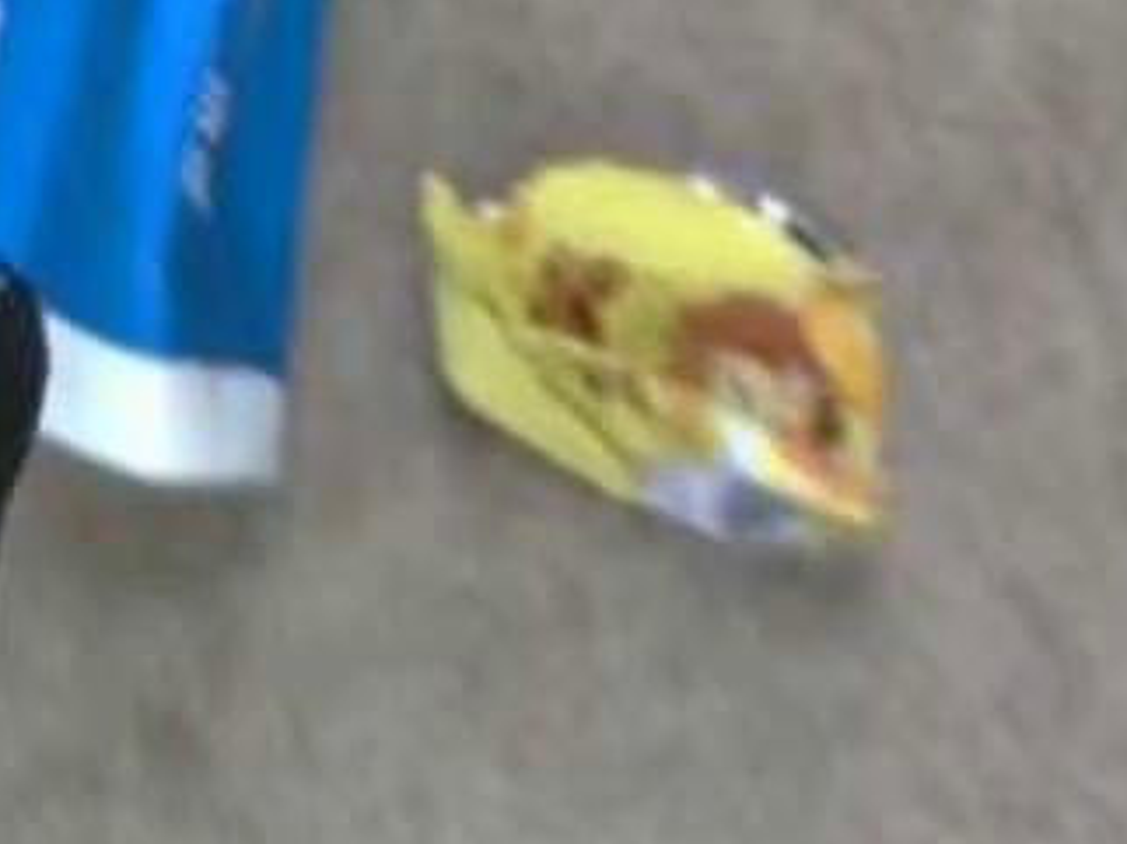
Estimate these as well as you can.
Longest visible extent of the yellow wrapper? Use a full sentence.

Measured along its longest side, the yellow wrapper is about 9.3 cm.

Give me the range from the camera to the yellow wrapper. Use a full sentence.

The yellow wrapper appears at a camera distance of 34.1 cm.

